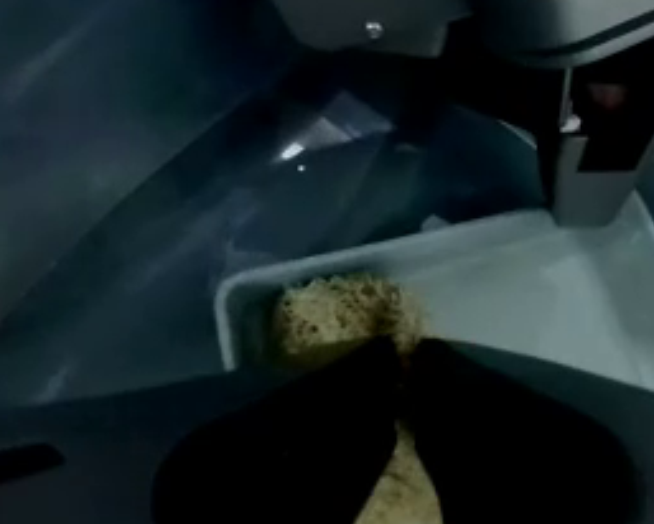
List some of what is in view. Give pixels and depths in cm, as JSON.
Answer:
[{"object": "yellowish scrubber", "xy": [334, 316], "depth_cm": 12.3}]

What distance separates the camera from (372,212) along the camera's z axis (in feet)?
0.585

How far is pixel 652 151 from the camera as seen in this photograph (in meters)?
0.093

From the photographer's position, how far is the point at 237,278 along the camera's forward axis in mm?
125

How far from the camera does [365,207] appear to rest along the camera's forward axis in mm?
179

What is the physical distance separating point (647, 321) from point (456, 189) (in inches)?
4.83

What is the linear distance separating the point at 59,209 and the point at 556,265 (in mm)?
223

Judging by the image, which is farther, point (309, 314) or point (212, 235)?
point (212, 235)

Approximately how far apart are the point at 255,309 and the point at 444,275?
3.28 inches

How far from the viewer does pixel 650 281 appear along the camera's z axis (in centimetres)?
15.3

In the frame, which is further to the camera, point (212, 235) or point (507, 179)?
point (507, 179)

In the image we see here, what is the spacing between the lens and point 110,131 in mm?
131

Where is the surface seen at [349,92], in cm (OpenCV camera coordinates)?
(1.0, -9.1, 19.4)

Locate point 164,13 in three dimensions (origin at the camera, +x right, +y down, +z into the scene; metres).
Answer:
(-0.058, -0.077, 0.108)

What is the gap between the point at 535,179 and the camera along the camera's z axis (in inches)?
7.62

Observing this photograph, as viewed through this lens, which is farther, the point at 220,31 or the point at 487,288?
the point at 487,288

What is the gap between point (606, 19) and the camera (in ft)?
0.179

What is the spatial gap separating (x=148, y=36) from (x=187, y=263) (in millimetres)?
88
